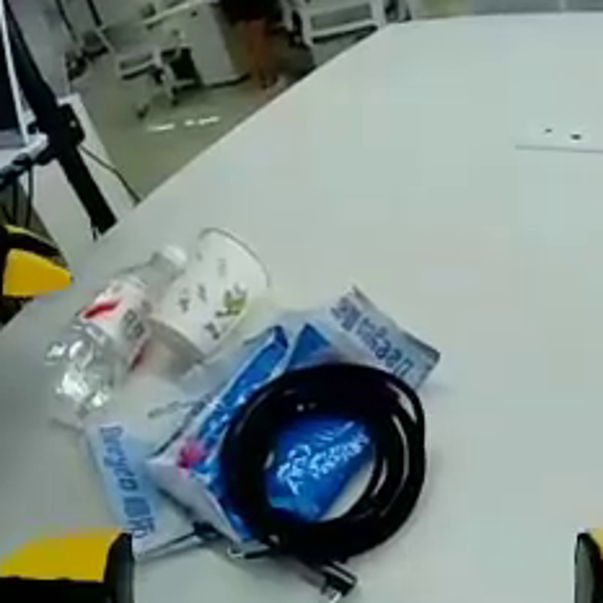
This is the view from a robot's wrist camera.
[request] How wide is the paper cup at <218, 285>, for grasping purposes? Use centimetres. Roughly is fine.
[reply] It's about 5 centimetres across.
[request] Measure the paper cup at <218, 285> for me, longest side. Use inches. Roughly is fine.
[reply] Maybe 3 inches.
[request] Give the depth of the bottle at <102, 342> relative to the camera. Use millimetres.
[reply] 379 millimetres, roughly.
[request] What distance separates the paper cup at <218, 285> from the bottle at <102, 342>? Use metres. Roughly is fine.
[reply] They're about 0.10 metres apart.
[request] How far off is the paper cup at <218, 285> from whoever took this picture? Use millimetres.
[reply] Approximately 373 millimetres.
